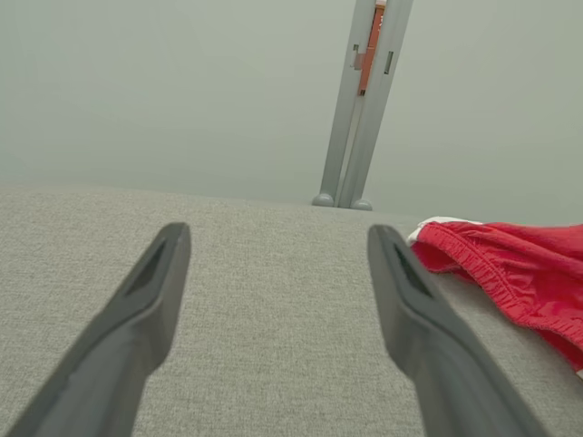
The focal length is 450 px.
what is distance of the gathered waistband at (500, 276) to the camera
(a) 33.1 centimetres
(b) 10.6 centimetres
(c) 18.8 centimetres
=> a
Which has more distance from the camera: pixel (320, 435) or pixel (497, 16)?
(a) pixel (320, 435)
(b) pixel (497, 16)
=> b
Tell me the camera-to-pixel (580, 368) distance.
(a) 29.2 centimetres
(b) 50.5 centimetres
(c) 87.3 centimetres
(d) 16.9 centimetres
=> a
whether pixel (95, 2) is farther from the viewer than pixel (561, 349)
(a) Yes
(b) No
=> a
